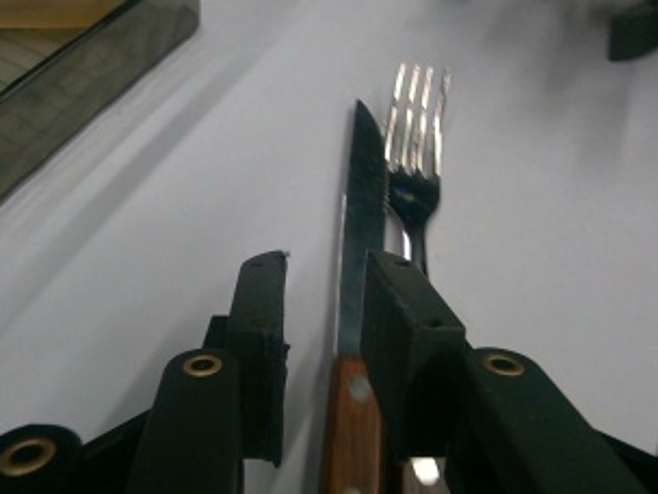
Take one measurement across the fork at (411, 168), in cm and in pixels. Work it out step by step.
Actual span ≈ 2.0 cm
Edges: (389, 166), (440, 171)
Span in the image = √((440 − 389)² + (171 − 166)²) = 51 px
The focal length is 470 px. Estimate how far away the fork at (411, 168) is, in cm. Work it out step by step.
Depth = focal length × actual span / span in the image = 470 × 2.0 / 51 = 18.4 cm
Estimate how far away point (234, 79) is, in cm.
19.3
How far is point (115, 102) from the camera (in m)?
0.177
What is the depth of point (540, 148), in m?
0.191
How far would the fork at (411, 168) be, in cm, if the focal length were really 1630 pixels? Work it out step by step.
Depth = focal length × actual span / span in the image = 1630 × 2.0 / 51 = 63.9 cm
